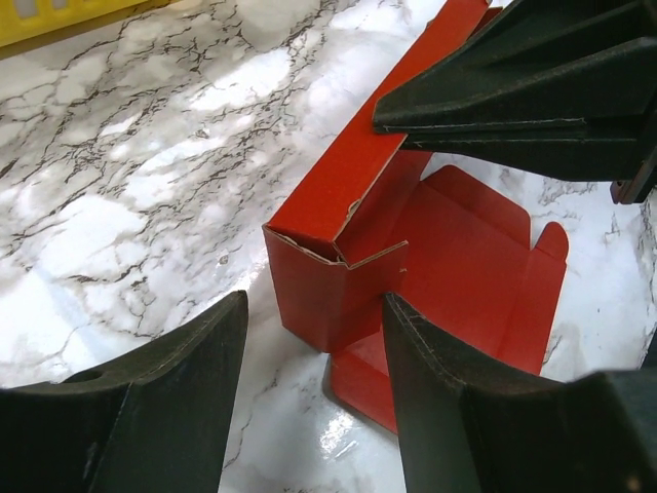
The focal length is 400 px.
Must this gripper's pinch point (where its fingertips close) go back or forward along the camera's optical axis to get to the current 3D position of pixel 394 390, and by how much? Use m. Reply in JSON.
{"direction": "back", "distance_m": 0.026}

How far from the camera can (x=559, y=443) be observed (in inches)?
1.60

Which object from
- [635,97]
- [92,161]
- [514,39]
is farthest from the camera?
[92,161]

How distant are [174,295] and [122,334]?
25mm

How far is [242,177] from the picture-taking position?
20.7 centimetres

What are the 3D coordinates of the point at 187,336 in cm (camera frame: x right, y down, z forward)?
(-3.6, 2.1, 10.0)

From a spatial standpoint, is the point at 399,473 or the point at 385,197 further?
the point at 385,197

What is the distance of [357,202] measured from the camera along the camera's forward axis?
119 millimetres

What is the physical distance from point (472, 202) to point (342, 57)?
0.421ft

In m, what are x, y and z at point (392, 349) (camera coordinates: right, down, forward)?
(0.019, 0.031, 0.127)

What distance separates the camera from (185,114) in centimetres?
20.9

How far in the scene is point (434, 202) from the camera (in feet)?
0.783

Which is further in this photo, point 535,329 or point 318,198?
point 535,329

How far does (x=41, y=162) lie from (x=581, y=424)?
213 mm

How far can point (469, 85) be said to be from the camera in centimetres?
12.8

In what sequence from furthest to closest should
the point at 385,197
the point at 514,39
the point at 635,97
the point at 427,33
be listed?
the point at 385,197
the point at 427,33
the point at 514,39
the point at 635,97

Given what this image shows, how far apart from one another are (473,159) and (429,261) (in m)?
0.093

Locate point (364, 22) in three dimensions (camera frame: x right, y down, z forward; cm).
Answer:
(2.4, -16.5, 28.7)

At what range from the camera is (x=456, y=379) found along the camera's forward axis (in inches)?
2.80

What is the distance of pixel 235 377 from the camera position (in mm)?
129

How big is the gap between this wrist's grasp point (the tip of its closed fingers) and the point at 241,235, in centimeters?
6.5

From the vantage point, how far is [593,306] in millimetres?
258

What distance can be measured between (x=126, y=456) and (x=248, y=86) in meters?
0.210

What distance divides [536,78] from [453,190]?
0.136 meters

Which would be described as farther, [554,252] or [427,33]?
[554,252]

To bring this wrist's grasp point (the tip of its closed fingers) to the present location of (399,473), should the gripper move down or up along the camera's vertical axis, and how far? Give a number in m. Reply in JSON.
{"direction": "down", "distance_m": 0.081}

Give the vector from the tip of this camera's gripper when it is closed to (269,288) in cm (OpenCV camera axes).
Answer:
(-2.3, -0.1, 4.1)
